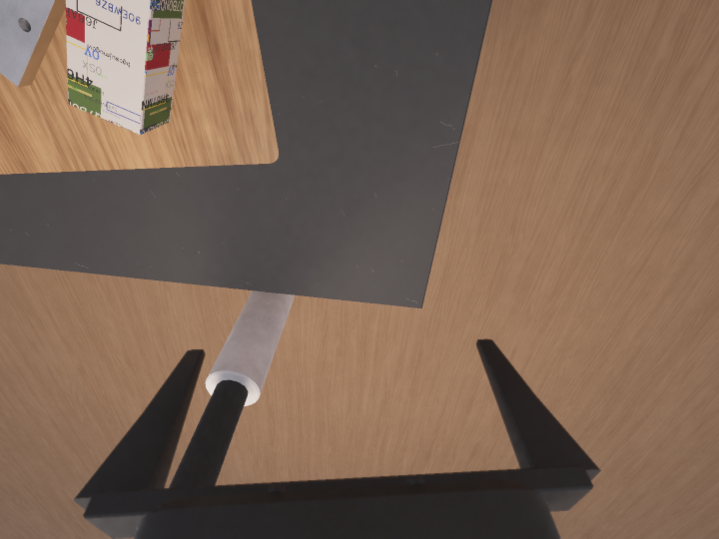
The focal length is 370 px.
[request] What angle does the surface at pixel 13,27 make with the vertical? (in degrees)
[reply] 89
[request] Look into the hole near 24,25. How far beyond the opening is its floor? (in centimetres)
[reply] 0.7
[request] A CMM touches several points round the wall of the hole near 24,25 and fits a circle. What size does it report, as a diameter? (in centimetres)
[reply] 1.1
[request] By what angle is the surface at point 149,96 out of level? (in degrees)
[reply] 90
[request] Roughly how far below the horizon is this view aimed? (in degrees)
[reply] 56
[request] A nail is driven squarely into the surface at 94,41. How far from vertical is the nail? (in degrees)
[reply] 0
